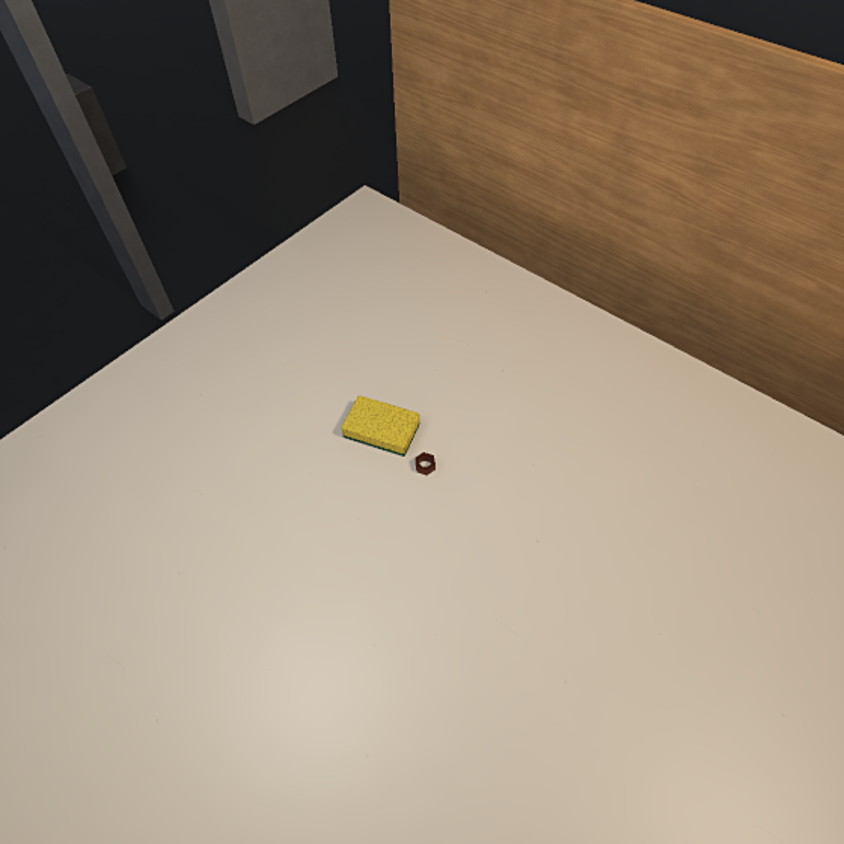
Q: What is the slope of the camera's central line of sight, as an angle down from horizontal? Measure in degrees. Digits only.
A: 55
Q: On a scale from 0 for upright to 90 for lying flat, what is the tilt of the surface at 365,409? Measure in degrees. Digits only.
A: 90
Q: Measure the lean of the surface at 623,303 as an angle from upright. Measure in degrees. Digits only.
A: 0
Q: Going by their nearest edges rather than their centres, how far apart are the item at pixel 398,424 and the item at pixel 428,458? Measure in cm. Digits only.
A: 1.8
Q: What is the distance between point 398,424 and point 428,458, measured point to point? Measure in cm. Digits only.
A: 6.3
